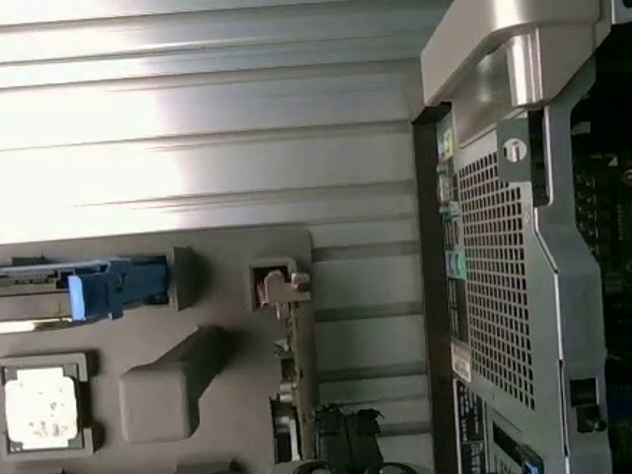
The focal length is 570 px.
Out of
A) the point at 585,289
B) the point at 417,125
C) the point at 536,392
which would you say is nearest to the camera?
the point at 585,289

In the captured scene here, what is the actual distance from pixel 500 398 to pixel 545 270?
0.086m

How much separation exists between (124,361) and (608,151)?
33.3 cm

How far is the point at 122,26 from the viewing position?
36.8cm

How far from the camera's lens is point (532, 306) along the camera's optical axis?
0.730 ft

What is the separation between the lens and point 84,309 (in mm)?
201

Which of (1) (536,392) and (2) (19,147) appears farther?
(2) (19,147)

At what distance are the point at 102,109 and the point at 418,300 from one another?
239 millimetres

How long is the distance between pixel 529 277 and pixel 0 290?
204 mm

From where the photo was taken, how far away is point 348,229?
1.205ft

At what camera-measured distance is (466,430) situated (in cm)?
35.0

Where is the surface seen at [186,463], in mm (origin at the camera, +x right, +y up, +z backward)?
(-84, -146, -358)

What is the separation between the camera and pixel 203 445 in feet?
1.177

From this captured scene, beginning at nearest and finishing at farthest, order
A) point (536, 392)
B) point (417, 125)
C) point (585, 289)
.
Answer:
point (585, 289) → point (536, 392) → point (417, 125)

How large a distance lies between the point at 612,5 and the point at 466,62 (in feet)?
0.192

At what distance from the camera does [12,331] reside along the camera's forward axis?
213mm

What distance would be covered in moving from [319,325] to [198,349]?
0.331ft

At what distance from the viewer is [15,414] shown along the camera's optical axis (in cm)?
34.0

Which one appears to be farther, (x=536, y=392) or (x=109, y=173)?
(x=109, y=173)

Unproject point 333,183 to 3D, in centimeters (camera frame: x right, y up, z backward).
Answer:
(1.2, 3.4, -36.8)

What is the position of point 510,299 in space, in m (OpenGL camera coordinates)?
(0.086, -0.028, -0.248)

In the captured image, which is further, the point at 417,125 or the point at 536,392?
the point at 417,125

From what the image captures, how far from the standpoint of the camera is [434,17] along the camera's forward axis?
36.9 centimetres
